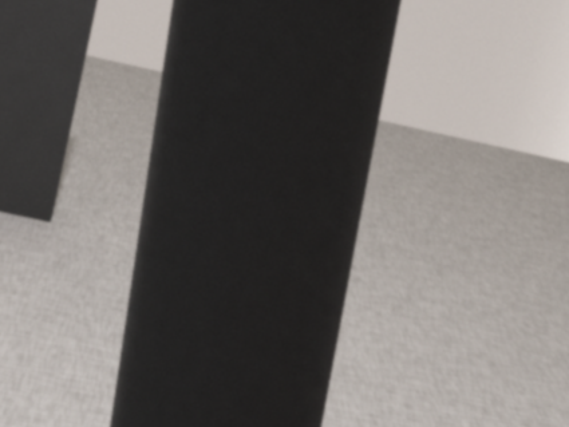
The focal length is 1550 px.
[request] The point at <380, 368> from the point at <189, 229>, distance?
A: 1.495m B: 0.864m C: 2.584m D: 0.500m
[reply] C
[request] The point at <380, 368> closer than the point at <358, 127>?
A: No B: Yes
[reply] A
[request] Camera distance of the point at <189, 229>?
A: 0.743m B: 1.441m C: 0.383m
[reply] C
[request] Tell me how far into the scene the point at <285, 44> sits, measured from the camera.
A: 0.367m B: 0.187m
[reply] A
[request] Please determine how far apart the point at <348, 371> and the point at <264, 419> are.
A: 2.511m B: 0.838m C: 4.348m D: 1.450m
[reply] A
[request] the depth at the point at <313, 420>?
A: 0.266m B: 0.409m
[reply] B
